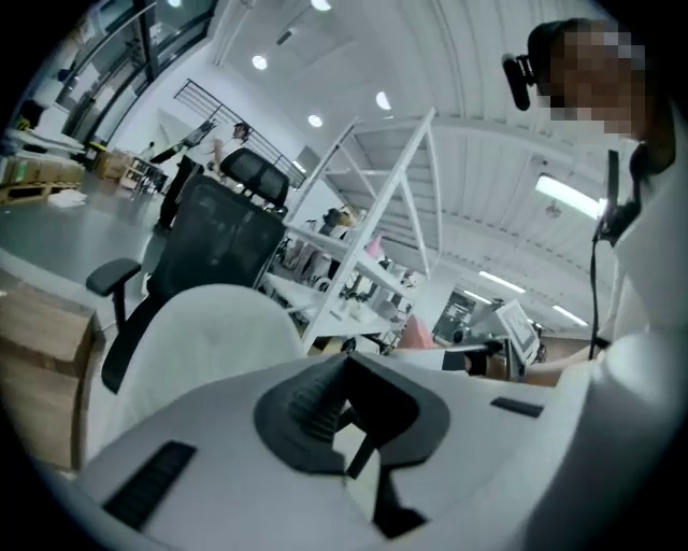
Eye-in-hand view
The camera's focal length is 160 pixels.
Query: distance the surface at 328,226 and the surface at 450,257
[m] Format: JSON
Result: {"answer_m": 4.616}
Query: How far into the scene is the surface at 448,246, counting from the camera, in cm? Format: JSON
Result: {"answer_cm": 397.4}
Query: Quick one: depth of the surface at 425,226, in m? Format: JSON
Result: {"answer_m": 1.754}
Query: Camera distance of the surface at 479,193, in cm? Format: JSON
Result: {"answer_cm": 182.9}
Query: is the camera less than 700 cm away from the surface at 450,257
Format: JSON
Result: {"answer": true}
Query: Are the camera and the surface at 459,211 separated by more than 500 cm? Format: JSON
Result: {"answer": false}
